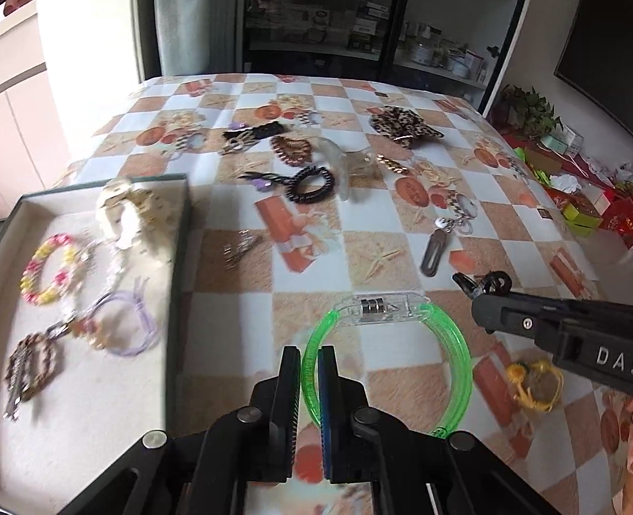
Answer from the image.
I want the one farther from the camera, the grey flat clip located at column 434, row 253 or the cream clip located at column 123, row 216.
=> grey flat clip
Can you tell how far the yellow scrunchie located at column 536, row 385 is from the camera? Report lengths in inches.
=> 7.9
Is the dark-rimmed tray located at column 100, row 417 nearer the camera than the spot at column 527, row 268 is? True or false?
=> True.
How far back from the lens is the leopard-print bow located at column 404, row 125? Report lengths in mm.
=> 392
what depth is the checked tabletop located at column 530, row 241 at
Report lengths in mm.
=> 315
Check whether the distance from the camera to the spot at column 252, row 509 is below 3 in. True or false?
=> False.
